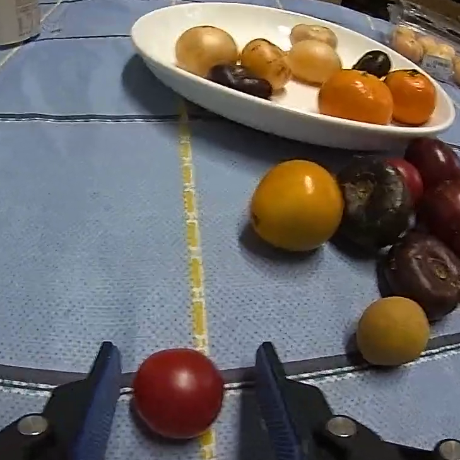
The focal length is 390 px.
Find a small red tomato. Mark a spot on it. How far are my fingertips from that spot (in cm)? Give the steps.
Where the fingertips would meet: at (188, 355), depth ≈ 13.1 cm
Small red tomato: at (179, 402), depth ≈ 10.3 cm
Forward = object depth − fingertip depth = 10.3 − 13.1 = -2.8 cm
Right of the fingertips ≈ -0.3 cm
Down from the fingertips ≈ 0.7 cm
Straight-line distance = √(forward² + right² + down²) = √((-2.8)² + (-0.3)² + 0.7²) = 2.9 cm
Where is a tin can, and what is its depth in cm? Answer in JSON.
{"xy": [9, 4], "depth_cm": 28.2}
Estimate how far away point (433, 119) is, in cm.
23.4
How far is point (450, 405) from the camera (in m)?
0.125
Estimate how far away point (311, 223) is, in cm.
14.9
